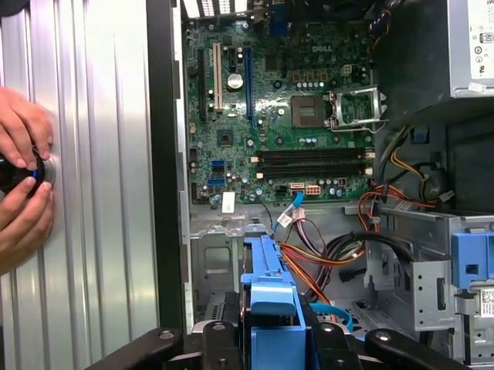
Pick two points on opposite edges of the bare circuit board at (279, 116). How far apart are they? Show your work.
True span ≈ 21.9 cm
Edge pixels: (278, 36), (281, 201)
Span in pixels = sqrt((281 - 278)^2 + (201 - 36)^2) = 165 px
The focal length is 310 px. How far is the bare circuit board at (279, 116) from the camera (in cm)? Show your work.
Distance from the camera = focal length * true span / span in pixels = 310 * 21.9 / 165 = 41.1 cm
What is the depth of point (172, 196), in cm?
24.6
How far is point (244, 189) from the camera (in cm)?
40.3
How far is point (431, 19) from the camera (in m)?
0.286
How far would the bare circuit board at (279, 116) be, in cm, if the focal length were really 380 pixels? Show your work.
Distance from the camera = focal length * true span / span in pixels = 380 * 21.9 / 165 = 50.4 cm
